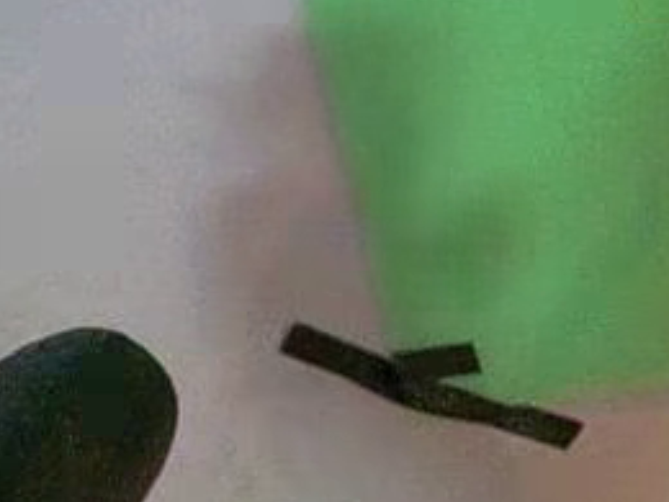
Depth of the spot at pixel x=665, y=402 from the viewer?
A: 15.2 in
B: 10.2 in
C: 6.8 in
A
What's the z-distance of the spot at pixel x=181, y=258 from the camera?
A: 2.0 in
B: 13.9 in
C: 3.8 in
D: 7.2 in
B
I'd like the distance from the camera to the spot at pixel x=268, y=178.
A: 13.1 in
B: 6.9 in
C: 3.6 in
A
